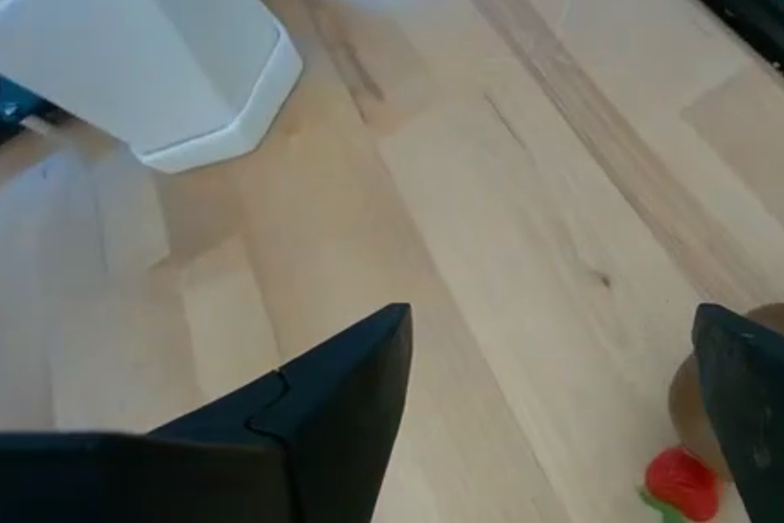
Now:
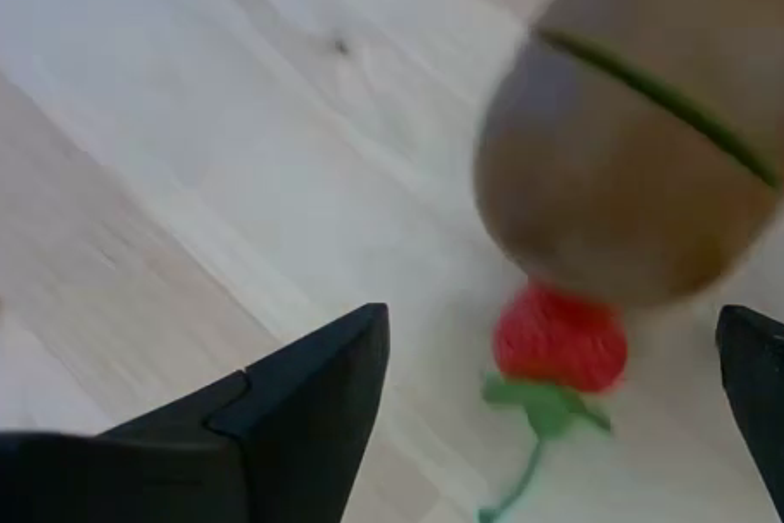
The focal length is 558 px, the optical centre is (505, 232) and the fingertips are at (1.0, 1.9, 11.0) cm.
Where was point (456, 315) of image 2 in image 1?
[629, 449]
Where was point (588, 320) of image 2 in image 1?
[703, 477]
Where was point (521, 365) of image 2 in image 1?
[659, 490]
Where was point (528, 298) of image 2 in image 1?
[674, 452]
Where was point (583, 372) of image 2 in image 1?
[696, 507]
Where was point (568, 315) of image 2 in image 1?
[693, 470]
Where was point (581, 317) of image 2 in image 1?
[700, 474]
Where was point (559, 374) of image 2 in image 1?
[678, 502]
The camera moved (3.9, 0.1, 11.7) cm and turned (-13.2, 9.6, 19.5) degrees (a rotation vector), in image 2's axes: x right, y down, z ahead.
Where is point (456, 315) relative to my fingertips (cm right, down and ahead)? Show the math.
Same point in image 1: (629, 449)
Lens distortion: small
Without the rotation = (629, 449) rotated by (13.2, -9.6, -19.5) degrees = (570, 275)
Disparity in x = 570 − 456 = 114 px
Pixels from centre = 570 − 505 = 65 px
Depth = (focal length × move right − pixels from centre × move ahead) ÷ disparity = (558 × 3.9 − 65 × 11.7) ÷ 114 = (2176.2 − 760.5) ÷ 114 = 1415.7 ÷ 114 = 12.4 cm
Right of the camera = (x − centre x) × depth ÷ focal length = (456 − 505) × 12.4 ÷ 558 = -1.1 cm
Down from the camera = (y − centre y) × depth ÷ focal length = (315 − 232) × 12.4 ÷ 558 = 1.8 cm
Offset = (right, down, depth) − fingertips = (-1.1, 1.8, 12.4) − (1.0, 1.9, 11.0) = (-2.1, -0.1, 1.4) cm
Between the fingers? maybe
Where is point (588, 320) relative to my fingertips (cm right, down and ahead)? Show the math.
Same point in image 1: (703, 477)
Lens distortion: too large to triangulate
Depth by eye ≈ 10.8 cm
Right of the camera = (x − centre x) × depth ÷ focal length = (588 − 505) × 10.8 ÷ 558 = 1.6 cm
Down from the camera = (y − centre y) × depth ÷ focal length = (320 − 232) × 10.8 ÷ 558 = 1.7 cm
Offset = (right, down, depth) − fingertips = (1.6, 1.7, 10.8) − (1.0, 1.9, 11.0) = (0.6, -0.2, -0.2) cm
Between the fingers? yes
